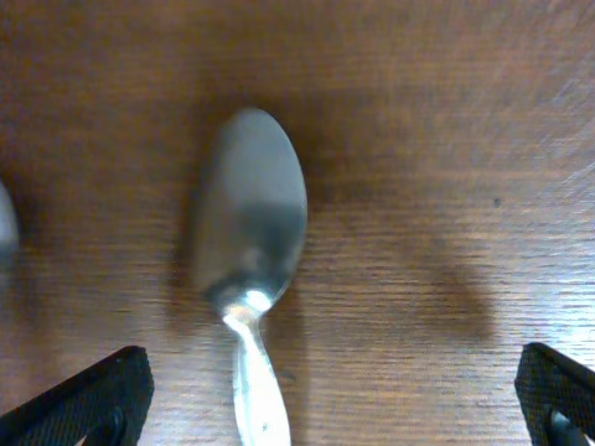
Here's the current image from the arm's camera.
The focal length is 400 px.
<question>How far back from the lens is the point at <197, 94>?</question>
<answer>approx. 3.8 in</answer>
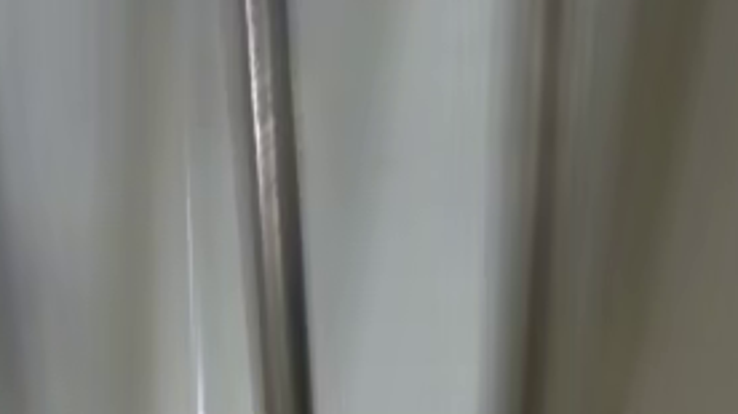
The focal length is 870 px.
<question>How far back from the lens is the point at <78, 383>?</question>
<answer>approx. 5.3 in</answer>
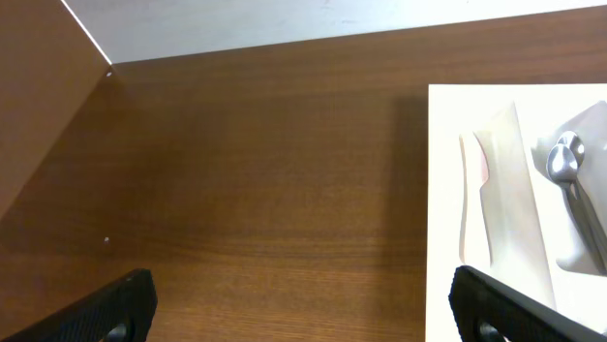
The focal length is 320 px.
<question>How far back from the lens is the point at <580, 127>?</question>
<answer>approx. 12.8 in</answer>
